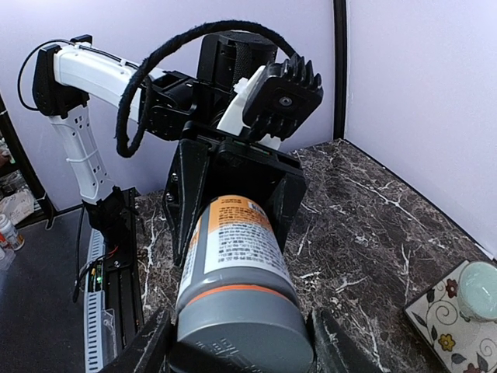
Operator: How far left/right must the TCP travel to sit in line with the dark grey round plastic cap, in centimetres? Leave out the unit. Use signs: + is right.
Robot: 0.3
